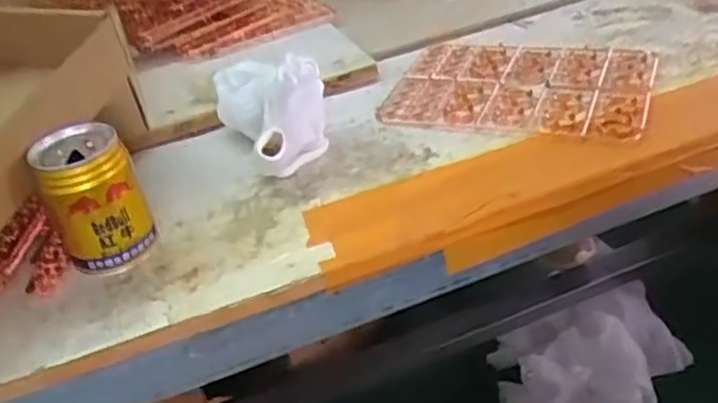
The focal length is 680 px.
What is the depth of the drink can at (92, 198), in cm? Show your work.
Endpoints: (66, 126), (121, 272)
Physical span ≈ 11.3 cm
Span in pixels = √((121 - 66)² + (272 - 126)²) = 156 px
Depth = focal length × physical span / span in pixels = 680 × 11.3 / 156 = 49.3 cm
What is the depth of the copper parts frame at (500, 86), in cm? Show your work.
Endpoints: (397, 82), (650, 98)
Physical span ≈ 24.1 cm
Span in pixels = √((650 - 397)² + (98 - 82)²) = 254 px
Depth = focal length × physical span / span in pixels = 680 × 24.1 / 254 = 64.5 cm
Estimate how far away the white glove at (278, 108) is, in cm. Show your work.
Endpoints: (287, 53), (286, 176)
Physical span ≈ 10.9 cm
Span in pixels = √((287 - 286)² + (176 - 53)²) = 123 px
Depth = focal length × physical span / span in pixels = 680 × 10.9 / 123 = 60.3 cm
